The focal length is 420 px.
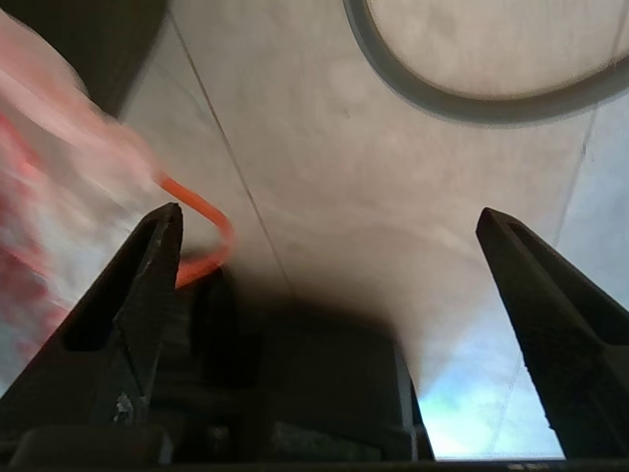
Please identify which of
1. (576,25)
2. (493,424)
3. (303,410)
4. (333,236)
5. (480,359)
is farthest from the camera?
(493,424)

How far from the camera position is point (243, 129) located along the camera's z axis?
365 mm

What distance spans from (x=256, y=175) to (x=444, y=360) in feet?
1.47

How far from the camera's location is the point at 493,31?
299 millimetres

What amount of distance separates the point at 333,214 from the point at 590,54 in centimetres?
24.8

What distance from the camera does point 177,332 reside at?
411 millimetres

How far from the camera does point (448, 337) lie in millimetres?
612

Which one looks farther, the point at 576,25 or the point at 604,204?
the point at 604,204

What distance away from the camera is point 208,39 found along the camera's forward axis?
309 mm

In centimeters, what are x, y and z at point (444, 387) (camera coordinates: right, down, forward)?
(22.4, 26.2, 73.6)

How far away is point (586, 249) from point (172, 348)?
0.45 meters

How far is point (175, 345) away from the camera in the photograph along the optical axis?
40.8 centimetres

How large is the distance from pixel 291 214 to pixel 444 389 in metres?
0.49

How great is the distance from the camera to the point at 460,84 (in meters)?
0.33

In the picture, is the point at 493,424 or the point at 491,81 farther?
the point at 493,424

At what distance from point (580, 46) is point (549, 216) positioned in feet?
0.57

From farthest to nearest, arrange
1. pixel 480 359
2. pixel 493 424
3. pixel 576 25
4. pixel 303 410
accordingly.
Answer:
1. pixel 493 424
2. pixel 480 359
3. pixel 303 410
4. pixel 576 25

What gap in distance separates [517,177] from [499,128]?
6.1 centimetres

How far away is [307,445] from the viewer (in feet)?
1.14

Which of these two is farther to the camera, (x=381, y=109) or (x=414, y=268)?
(x=414, y=268)

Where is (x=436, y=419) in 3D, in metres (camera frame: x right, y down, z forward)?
(0.243, 0.369, 0.853)

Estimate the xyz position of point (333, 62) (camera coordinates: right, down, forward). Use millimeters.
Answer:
(14, -131, 319)

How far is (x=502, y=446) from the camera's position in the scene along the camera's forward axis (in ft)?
3.11
